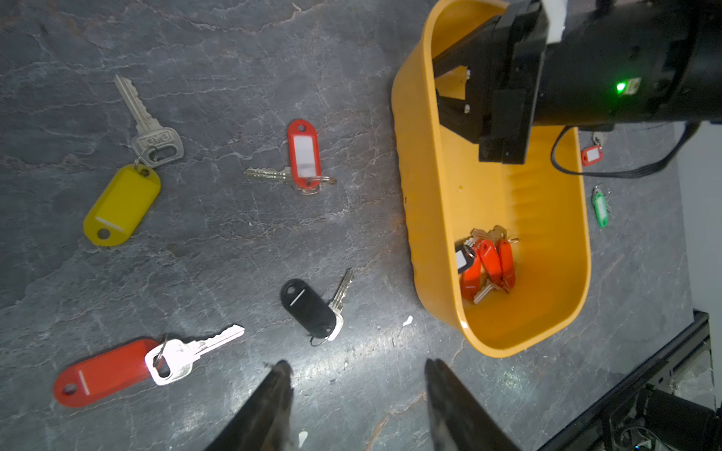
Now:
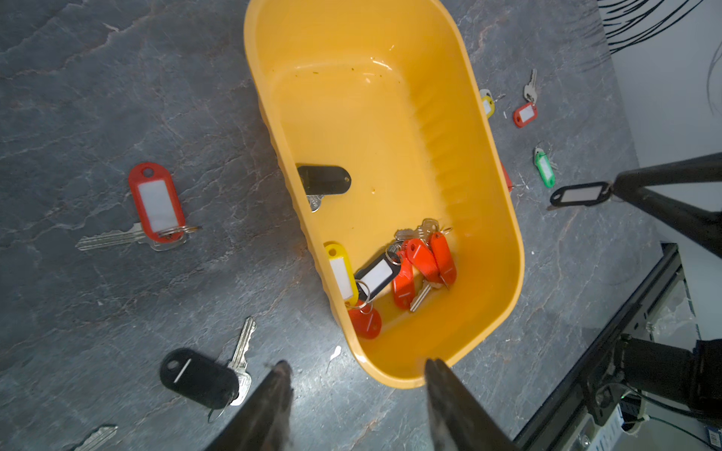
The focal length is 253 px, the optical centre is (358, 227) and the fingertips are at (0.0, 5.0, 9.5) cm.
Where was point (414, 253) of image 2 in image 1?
[486, 252]
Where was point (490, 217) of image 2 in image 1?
[562, 235]
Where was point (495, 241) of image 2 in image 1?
[563, 259]
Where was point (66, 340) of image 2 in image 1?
[223, 246]
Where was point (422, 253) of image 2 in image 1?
[491, 254]
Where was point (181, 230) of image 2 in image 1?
[319, 180]
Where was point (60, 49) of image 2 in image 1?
[261, 16]
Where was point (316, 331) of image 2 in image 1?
[397, 297]
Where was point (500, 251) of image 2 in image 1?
[567, 269]
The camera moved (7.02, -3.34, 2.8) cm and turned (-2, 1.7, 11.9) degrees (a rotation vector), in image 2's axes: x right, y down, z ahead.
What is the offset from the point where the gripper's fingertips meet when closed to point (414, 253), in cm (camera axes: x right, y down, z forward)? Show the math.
Match in image 1: (486, 252)
Lens distortion: small
Without the rotation = (486, 252) rotated by (2, -1.7, -11.9) degrees = (478, 217)
Shift in x = 478 - 414 = 64 px
Pixels from centre = 478 - 358 = 120 px
Depth = (focal length × move right - pixels from centre × move ahead) / shift = (253 × 7.02 - 120 × 2.8) / 64 = (1776.06 - 336) / 64 = 1440.06 / 64 = 22.5 cm
Right of the camera ≈ 5.0 cm
Down from the camera ≈ 2.1 cm
From the fingertips = (right, down, depth) - fingertips = (5.0, 2.1, 22.5) - (0.0, 5.0, 9.5) = (5.0, -2.9, 13.0) cm
Would closing now pinch that exact spot? no
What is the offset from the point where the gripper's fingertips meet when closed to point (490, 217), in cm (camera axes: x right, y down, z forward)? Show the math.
Match in image 1: (562, 235)
Lens distortion: small
Without the rotation = (562, 235) rotated by (2, -1.7, -11.9) degrees = (547, 186)
Shift in x = 547 - 490 = 57 px
Pixels from centre = 547 - 358 = 189 px
Depth = (focal length × move right - pixels from centre × move ahead) / shift = (253 × 7.02 - 189 × 2.8) / 57 = (1776.06 - 529.2) / 57 = 1246.86 / 57 = 21.9 cm
Right of the camera = (x - centre x) × depth / focal length = (490 - 358) × 21.9 / 253 = 11.4 cm
Down from the camera = (y - centre y) × depth / focal length = (217 - 227) × 21.9 / 253 = -0.9 cm
From the fingertips = (right, down, depth) - fingertips = (11.4, -0.9, 21.9) - (0.0, 5.0, 9.5) = (11.4, -5.9, 12.4) cm
Would closing now pinch that exact spot? no
